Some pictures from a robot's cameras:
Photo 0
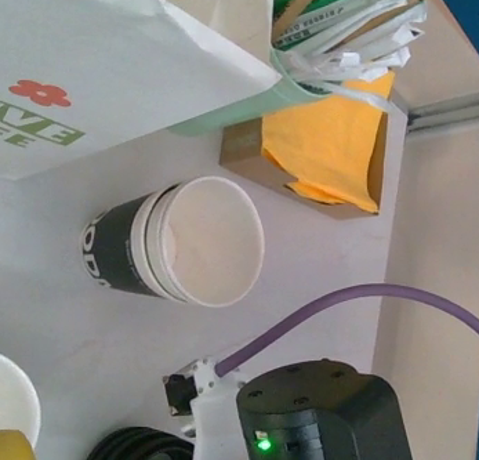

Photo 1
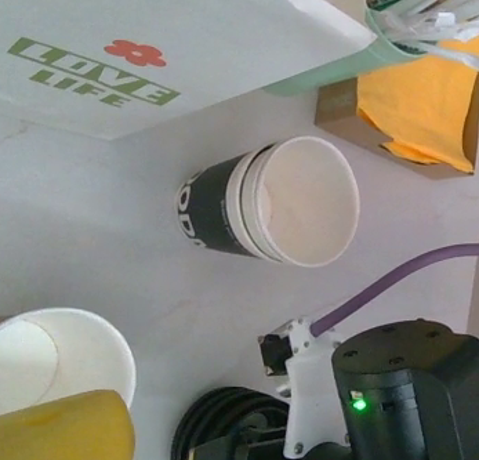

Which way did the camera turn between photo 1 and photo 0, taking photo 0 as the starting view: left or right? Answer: Left.
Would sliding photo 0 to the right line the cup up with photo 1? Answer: Yes.
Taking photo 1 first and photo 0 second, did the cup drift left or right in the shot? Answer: Left.
